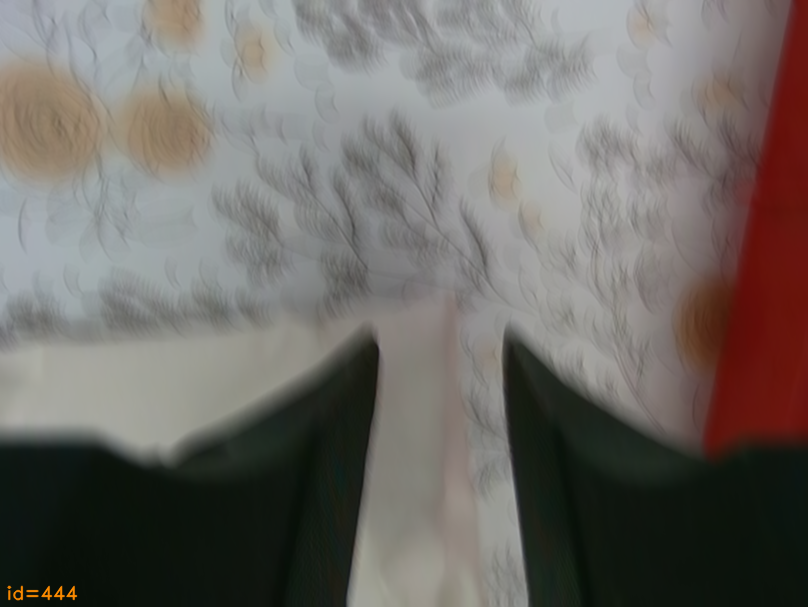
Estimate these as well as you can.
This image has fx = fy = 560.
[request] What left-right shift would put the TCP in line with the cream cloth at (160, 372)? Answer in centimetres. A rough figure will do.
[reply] left by 10
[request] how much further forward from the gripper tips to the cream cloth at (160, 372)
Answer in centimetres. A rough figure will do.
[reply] 2
